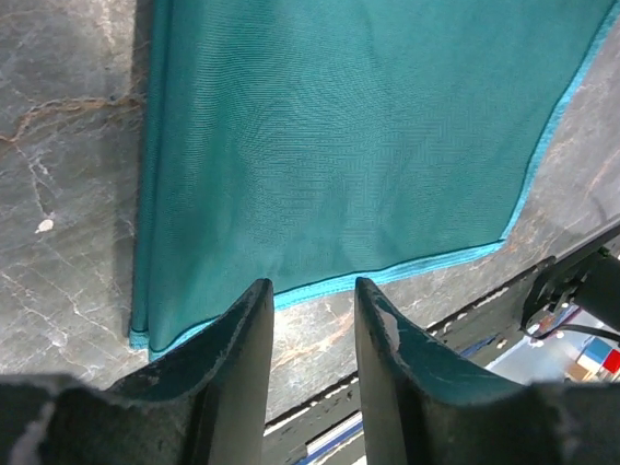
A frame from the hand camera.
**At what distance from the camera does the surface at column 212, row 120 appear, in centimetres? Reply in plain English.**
From where the picture was taken, the surface at column 212, row 120 is about 13.9 centimetres away.

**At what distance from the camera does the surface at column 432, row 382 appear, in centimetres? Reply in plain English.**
From where the picture was taken, the surface at column 432, row 382 is about 7.0 centimetres away.

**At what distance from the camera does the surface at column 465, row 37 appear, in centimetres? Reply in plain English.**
From where the picture was taken, the surface at column 465, row 37 is about 19.0 centimetres away.

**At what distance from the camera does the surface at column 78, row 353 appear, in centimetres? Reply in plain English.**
From where the picture was taken, the surface at column 78, row 353 is about 15.8 centimetres away.

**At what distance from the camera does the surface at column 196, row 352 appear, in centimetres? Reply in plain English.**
From where the picture was taken, the surface at column 196, row 352 is about 8.8 centimetres away.

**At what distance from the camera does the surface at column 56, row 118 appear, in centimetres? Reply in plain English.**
From where the picture was taken, the surface at column 56, row 118 is about 11.6 centimetres away.

